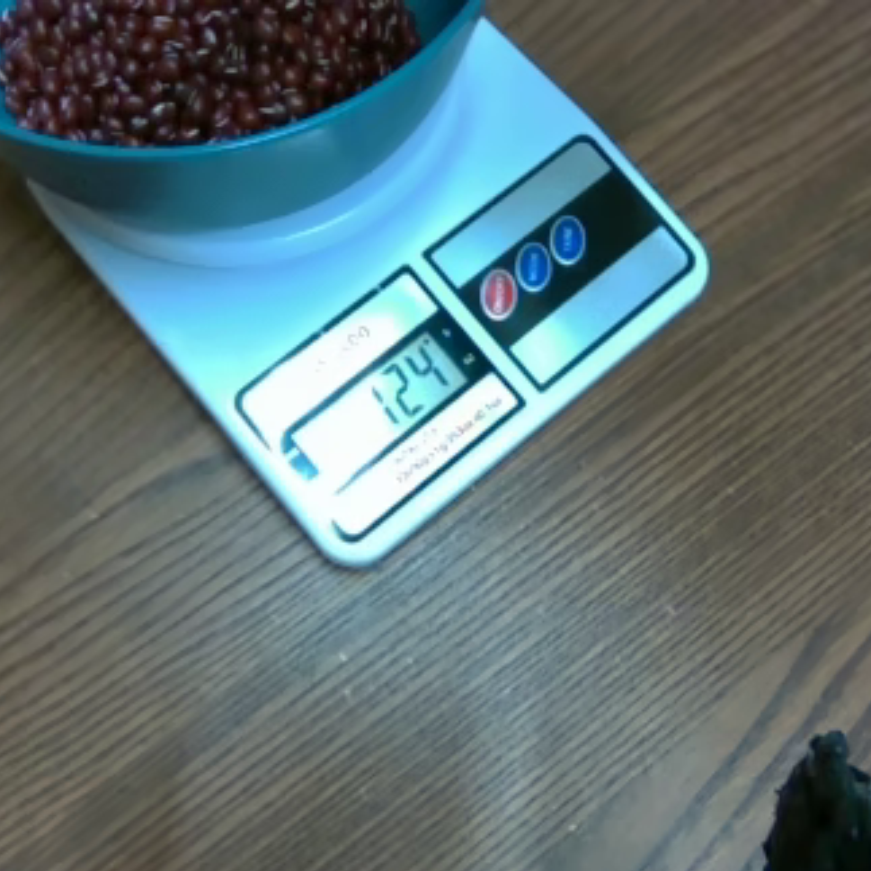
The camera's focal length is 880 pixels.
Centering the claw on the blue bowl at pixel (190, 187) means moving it 0.042 meters to the left and 0.046 meters up.
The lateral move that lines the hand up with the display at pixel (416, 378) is 0.012 meters to the right.
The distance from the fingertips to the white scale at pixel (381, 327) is 0.185 meters.
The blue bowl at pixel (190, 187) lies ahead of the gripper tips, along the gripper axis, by 0.139 meters.
